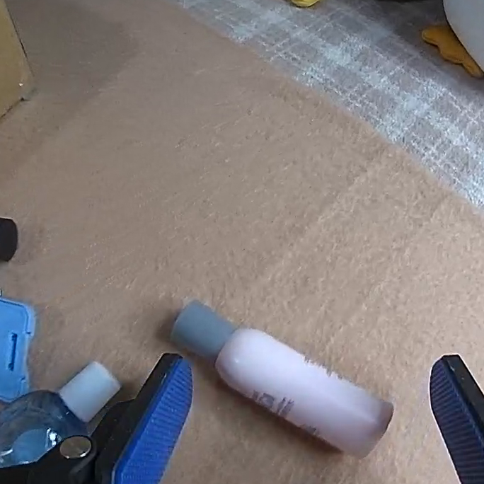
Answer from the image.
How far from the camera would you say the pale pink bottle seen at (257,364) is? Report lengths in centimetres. 12.4 cm.
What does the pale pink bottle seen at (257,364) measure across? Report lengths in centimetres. 1.9 cm.
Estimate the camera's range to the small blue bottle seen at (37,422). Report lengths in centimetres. 11.1 cm.
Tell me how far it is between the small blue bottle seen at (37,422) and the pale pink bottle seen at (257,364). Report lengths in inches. 2.9 in.
